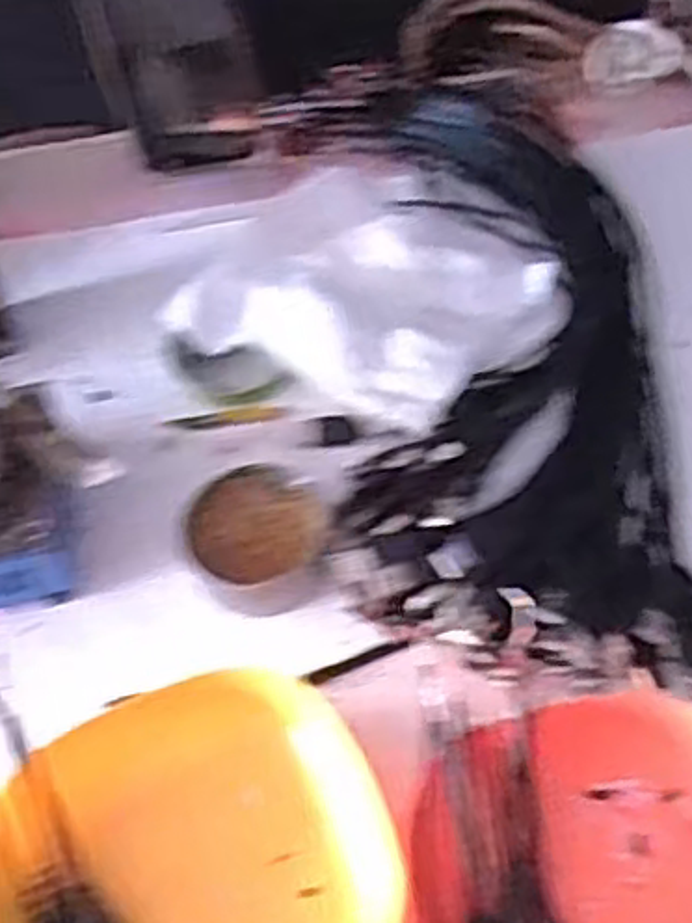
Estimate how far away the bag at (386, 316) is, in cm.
56.0
